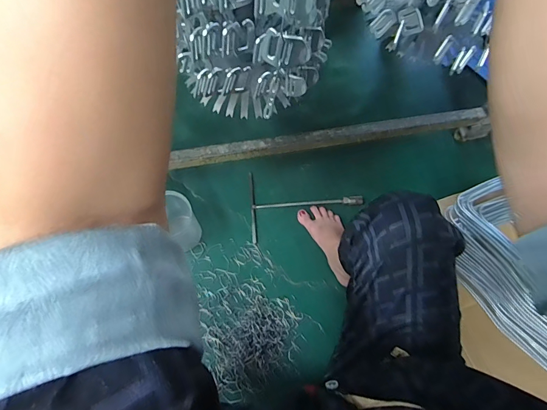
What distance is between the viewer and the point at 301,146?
2.644 feet

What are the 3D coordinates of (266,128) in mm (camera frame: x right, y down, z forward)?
(-19, -219, 1007)

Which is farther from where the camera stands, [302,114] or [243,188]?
[302,114]

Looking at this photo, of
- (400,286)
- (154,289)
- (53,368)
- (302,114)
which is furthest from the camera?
(302,114)

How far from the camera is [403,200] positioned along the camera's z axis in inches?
17.49

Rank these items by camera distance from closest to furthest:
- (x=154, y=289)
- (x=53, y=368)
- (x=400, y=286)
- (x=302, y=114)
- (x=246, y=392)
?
(x=53, y=368) → (x=154, y=289) → (x=400, y=286) → (x=246, y=392) → (x=302, y=114)

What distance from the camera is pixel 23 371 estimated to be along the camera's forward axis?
0.372ft

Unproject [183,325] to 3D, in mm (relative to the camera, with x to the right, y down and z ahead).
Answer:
(-37, 50, 150)

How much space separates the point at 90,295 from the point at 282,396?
72.0 centimetres

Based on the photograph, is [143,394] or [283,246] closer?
[143,394]

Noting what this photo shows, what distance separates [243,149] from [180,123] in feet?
0.95

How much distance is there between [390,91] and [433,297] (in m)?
0.79

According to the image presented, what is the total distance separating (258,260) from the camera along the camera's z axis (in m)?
0.85

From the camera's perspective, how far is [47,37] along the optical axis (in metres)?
0.12

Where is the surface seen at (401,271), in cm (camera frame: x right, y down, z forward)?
(15.8, 8.1, 42.7)

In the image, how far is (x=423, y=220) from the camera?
42.4 cm

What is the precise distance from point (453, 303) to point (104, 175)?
43.8 cm

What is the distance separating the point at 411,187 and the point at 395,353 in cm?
58.7

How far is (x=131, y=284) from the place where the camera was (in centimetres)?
13.7

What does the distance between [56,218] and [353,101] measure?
1052 mm

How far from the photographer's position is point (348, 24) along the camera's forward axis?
112.8 cm

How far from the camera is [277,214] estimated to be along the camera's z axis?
2.947 feet

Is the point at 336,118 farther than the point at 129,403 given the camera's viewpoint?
Yes
